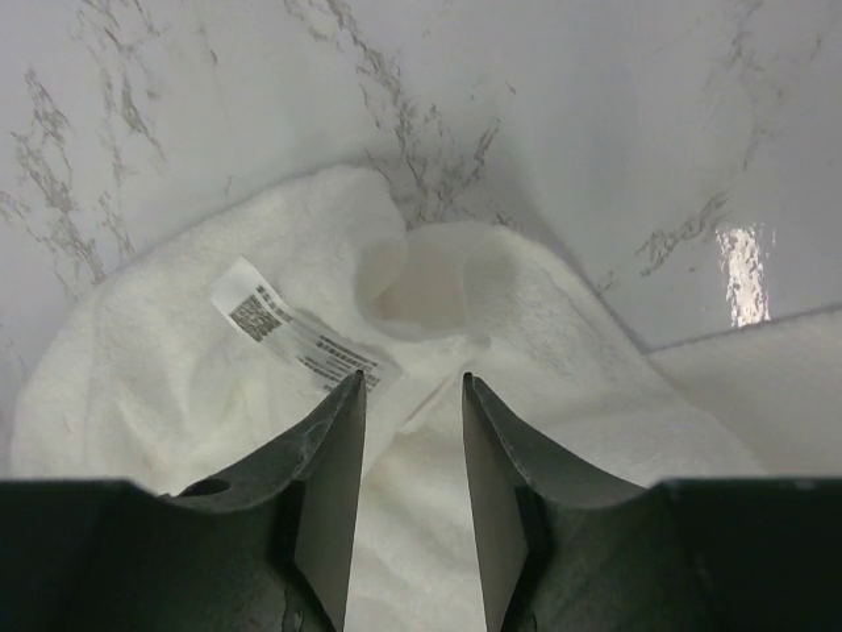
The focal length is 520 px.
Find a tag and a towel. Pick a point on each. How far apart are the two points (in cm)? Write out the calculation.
Tag: at (244, 296), depth: about 18.3 cm
Towel: at (148, 391), depth: about 29.5 cm
Difference across the image: about 10.7 cm
Depth difference = 29.5 - 18.3 = 11.2 cm
Total distance = sqrt(difference across the image^2 + depth difference^2) = sqrt(10.7^2 + 11.2^2) = 15.5 cm
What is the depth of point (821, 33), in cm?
16.6
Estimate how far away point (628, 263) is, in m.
0.208
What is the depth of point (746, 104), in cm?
17.9
